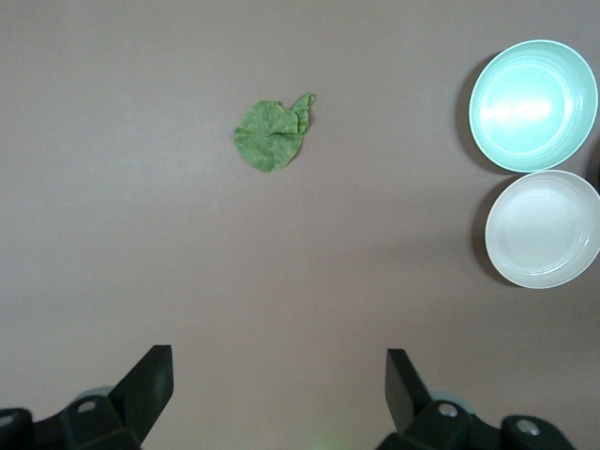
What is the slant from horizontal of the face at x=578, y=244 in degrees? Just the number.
20
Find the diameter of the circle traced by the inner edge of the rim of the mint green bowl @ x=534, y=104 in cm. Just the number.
18.5
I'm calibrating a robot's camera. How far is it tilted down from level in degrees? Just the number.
81
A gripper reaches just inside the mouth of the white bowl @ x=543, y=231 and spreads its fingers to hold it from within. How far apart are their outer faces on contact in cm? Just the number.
18.3
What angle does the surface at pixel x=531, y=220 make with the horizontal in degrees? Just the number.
0
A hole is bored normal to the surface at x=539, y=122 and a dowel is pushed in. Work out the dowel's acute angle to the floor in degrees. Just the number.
88
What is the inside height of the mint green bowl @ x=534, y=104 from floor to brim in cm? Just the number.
1.6
